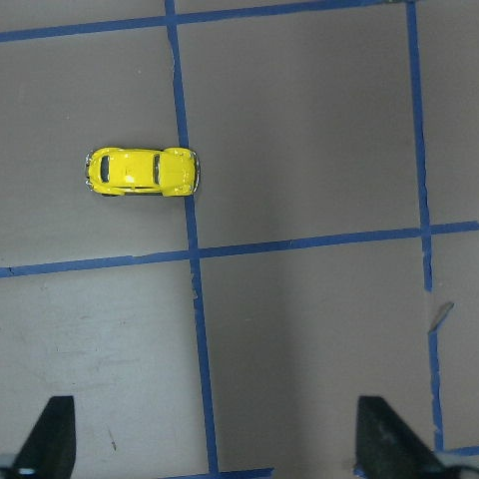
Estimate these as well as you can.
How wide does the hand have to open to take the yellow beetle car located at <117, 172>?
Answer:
1.7 inches
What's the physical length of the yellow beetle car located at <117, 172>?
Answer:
4.4 inches
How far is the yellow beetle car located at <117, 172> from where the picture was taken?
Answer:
17.8 inches
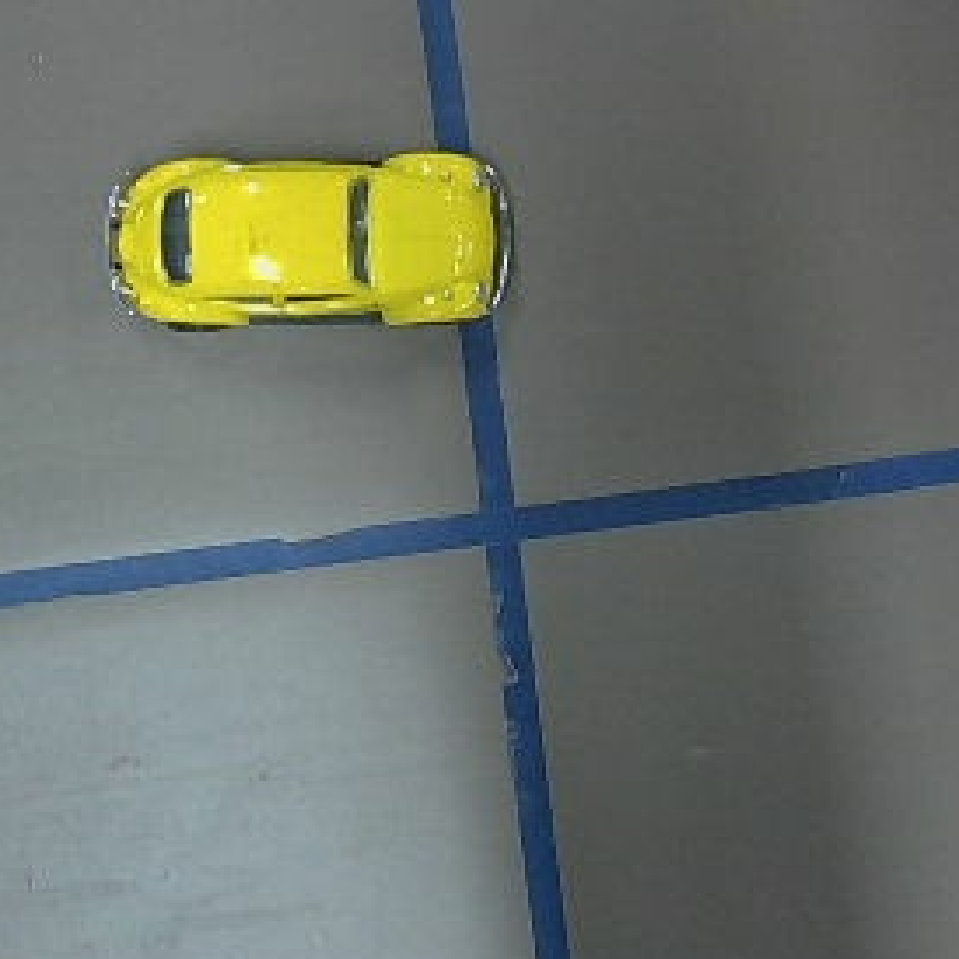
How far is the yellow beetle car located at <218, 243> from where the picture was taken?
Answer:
17.7 inches
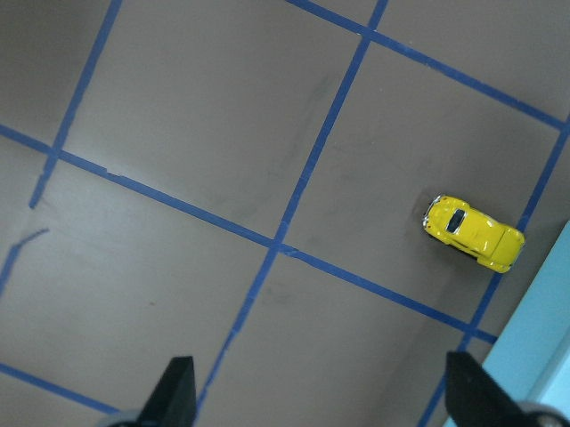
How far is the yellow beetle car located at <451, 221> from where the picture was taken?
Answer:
16.5 inches
